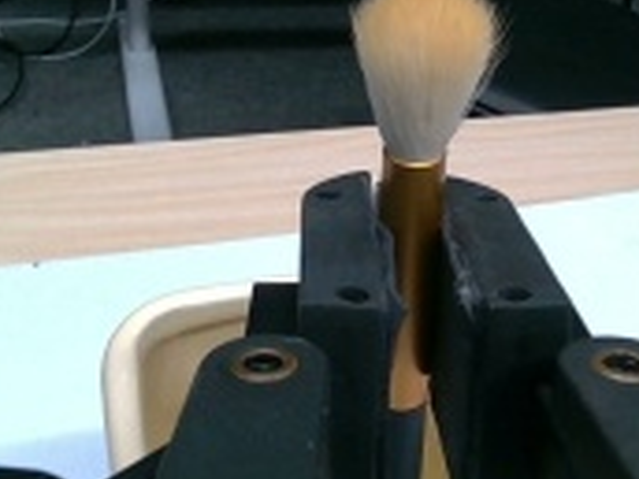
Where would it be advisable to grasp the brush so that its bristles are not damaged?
By its handle
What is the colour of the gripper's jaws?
Black
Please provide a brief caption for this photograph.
A soft brush held upright by a gripper
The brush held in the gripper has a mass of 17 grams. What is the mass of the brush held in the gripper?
The brush has a mass of 17 grams.
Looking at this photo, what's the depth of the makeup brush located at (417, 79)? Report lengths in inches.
3.5 in
